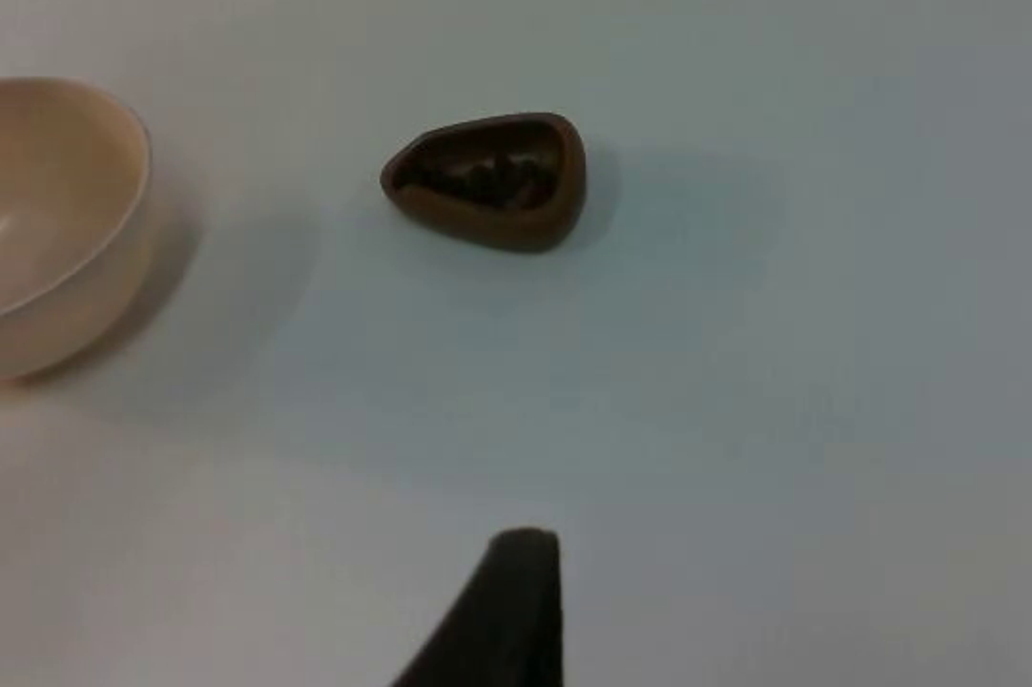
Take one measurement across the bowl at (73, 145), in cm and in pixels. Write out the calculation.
Actual span ≈ 12.0 cm
Edges: (76, 83), (76, 352)
Apparent span = 352 - 83 = 269 px
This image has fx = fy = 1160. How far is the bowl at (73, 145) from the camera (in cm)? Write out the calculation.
Depth = focal length · actual span / apparent span = 1160 · 12.0 / 269 = 51.7 cm
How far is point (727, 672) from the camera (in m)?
0.399
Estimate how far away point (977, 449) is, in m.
0.451
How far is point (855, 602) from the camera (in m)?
0.413
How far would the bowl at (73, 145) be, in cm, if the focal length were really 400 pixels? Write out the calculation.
Depth = focal length · actual span / apparent span = 400 · 12.0 / 269 = 17.8 cm
